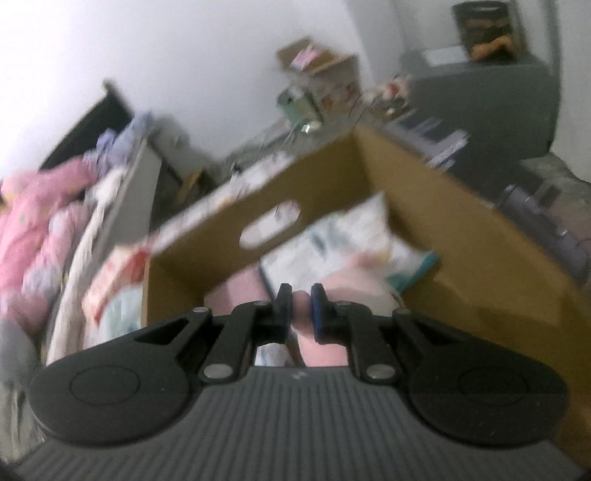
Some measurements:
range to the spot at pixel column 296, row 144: 60.4in
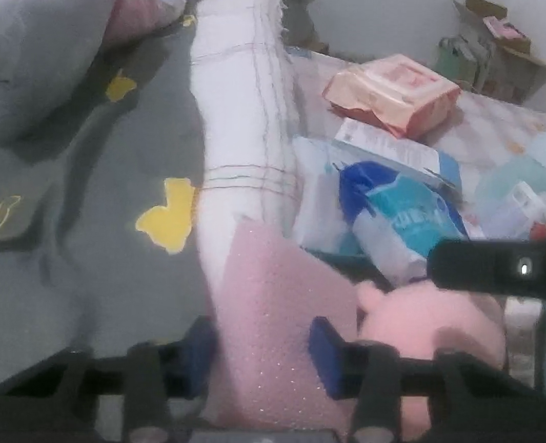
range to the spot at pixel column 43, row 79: 11.2in
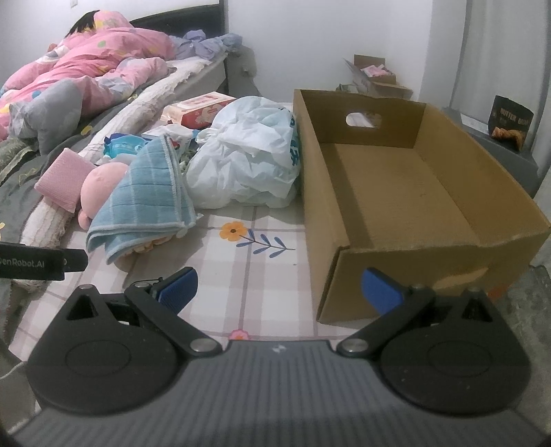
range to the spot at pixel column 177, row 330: 2.4in
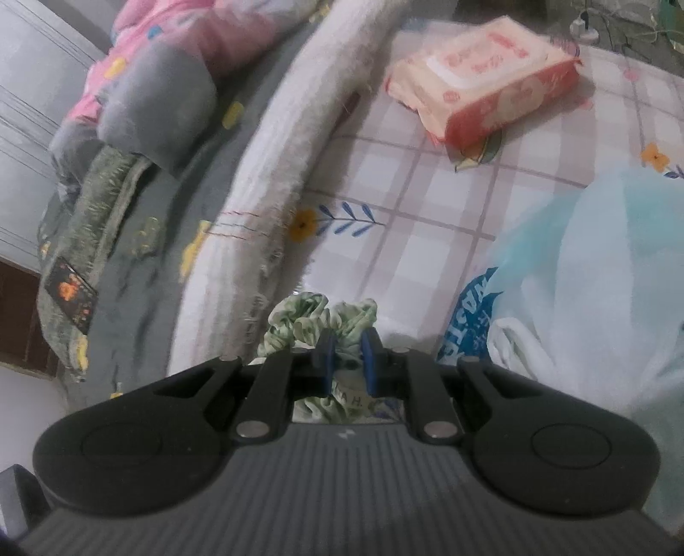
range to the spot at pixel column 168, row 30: 12.6in
